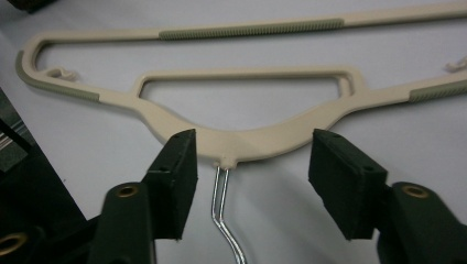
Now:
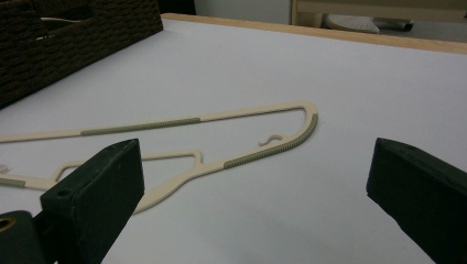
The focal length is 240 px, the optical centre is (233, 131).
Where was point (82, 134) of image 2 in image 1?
[161, 37]
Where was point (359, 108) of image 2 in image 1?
out of view
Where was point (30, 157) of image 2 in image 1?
[99, 63]
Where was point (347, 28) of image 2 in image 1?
out of view
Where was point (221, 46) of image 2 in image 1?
out of view
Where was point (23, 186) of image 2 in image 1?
[97, 100]
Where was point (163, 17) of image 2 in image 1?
out of view
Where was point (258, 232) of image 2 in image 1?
out of view
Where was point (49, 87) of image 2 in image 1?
out of view
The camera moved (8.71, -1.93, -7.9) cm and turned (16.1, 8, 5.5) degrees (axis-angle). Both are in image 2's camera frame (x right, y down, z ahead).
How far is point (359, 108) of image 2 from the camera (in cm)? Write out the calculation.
Match in image 1: out of view, so can't triangulate
Estimated depth: about 27.0 cm
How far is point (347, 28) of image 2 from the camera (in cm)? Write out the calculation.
Match in image 1: out of view, so can't triangulate
Estimated depth: about 164.4 cm
